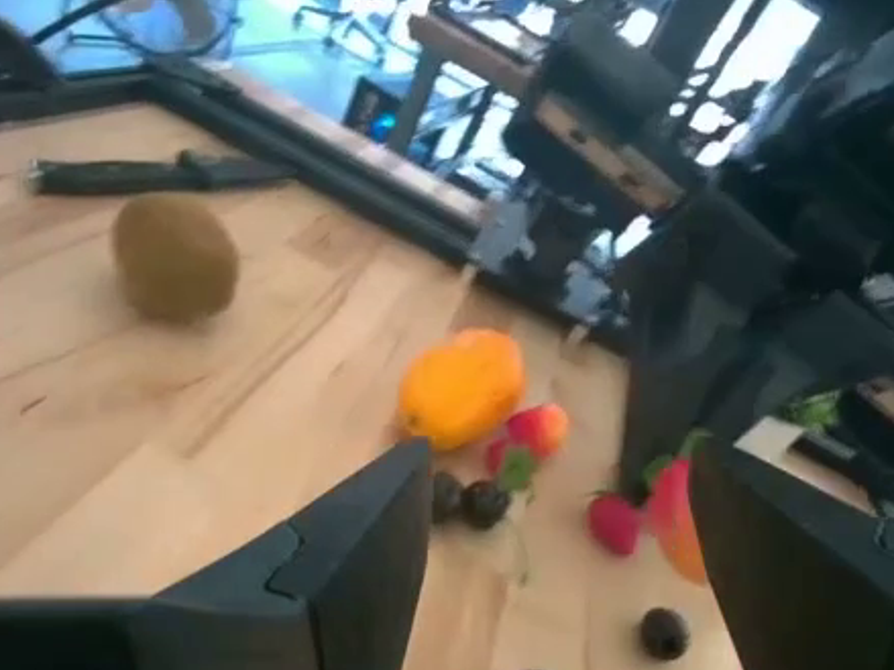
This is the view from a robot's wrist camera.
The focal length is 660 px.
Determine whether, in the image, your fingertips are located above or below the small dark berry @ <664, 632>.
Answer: above
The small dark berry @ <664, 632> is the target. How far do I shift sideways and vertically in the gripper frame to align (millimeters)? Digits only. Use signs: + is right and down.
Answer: 62, 180
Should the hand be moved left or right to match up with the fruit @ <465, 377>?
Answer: left
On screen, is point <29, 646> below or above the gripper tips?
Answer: below
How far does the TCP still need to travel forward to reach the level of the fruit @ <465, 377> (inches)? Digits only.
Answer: 9.4
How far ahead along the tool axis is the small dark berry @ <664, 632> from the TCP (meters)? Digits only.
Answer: 0.156
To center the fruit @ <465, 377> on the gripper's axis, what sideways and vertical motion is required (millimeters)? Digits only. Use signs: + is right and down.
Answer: -37, 81
